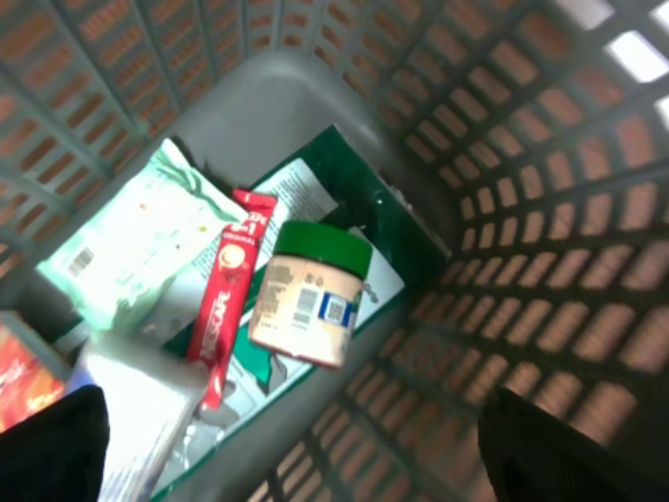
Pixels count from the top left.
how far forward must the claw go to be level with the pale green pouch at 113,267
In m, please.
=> approx. 0.21 m
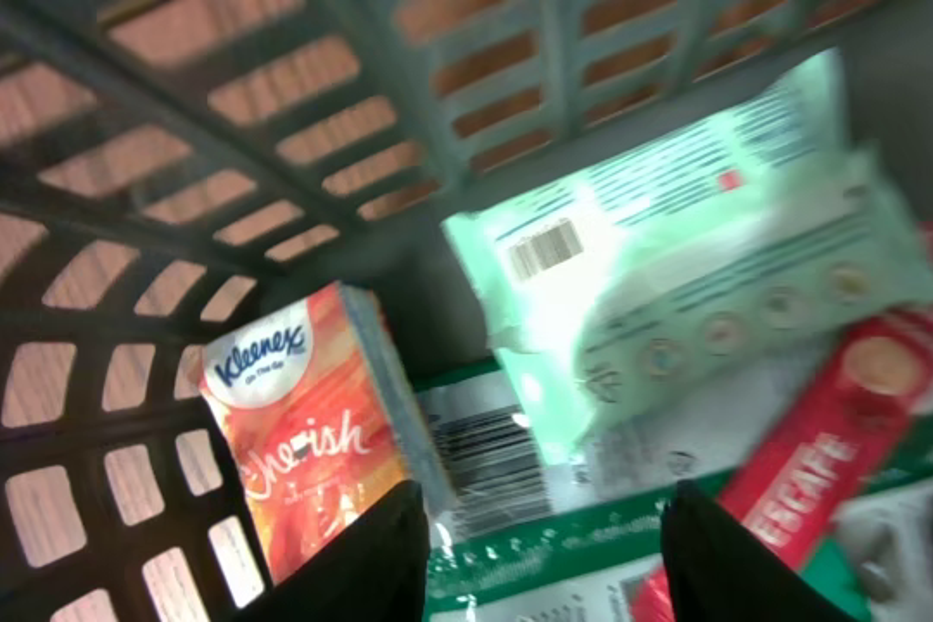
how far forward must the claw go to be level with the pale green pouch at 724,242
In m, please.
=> approx. 0.09 m
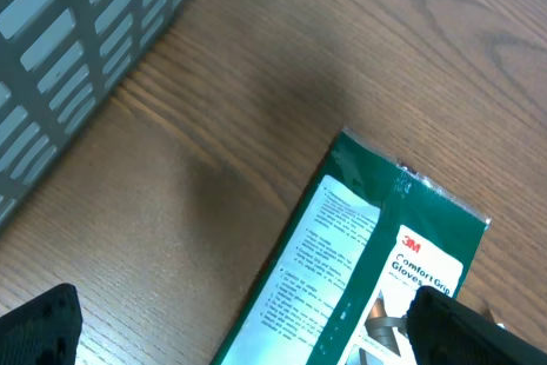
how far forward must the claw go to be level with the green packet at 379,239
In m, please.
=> approx. 0.16 m
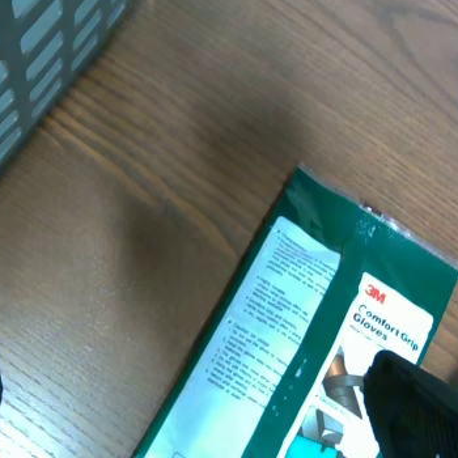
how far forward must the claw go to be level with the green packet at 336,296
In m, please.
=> approx. 0.16 m
